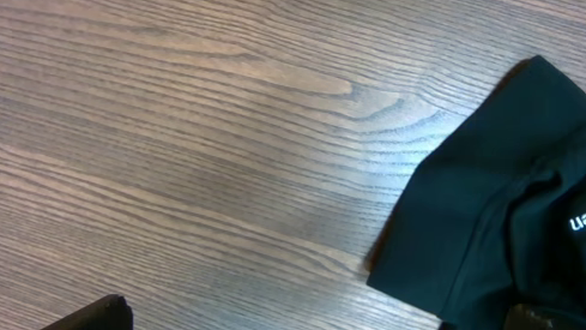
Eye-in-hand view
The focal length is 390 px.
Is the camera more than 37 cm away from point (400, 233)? No
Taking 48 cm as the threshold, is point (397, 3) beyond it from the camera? No
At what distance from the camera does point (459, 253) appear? The camera is 26.8 cm from point (459, 253).
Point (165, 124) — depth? Looks like 30.5 cm.
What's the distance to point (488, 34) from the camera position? It's 28.2 cm away.
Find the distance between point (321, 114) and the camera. About 29.3 cm.
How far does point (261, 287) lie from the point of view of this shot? About 29.4 cm.
